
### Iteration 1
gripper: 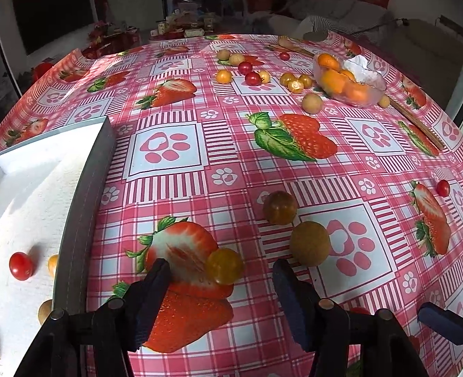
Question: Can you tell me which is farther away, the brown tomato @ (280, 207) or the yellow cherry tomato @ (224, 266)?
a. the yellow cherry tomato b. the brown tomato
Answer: b.

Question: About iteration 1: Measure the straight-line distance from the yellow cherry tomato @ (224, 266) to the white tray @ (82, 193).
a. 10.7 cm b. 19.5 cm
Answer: a.

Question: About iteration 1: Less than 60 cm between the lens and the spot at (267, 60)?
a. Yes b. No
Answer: a.


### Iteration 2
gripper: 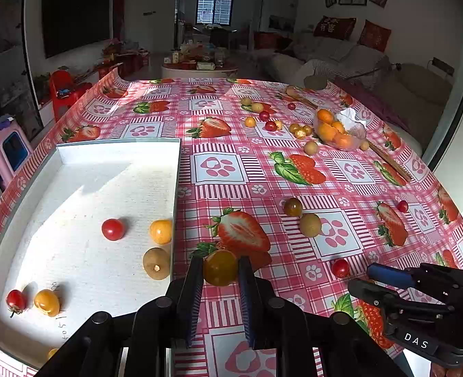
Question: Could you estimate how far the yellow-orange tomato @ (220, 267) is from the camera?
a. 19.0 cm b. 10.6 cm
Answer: b.

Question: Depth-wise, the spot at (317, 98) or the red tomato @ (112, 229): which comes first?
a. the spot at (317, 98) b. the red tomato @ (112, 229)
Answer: b.

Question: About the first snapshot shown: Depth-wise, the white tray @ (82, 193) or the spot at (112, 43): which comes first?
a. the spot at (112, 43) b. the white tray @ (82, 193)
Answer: b.

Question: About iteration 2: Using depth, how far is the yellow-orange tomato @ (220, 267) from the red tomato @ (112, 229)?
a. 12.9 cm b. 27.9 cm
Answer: a.

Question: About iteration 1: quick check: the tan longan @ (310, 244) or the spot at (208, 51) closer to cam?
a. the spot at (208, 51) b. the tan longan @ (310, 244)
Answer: b.

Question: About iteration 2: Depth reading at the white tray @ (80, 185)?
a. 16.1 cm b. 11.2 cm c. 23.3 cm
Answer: c.

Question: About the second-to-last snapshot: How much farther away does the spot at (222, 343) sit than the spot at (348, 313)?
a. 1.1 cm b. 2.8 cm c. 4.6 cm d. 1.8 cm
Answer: b.

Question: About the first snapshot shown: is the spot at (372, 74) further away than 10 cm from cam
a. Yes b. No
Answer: a.

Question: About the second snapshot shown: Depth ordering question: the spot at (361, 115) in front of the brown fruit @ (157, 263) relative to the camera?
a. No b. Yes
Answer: a.

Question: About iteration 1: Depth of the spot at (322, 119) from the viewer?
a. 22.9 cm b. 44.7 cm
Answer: a.

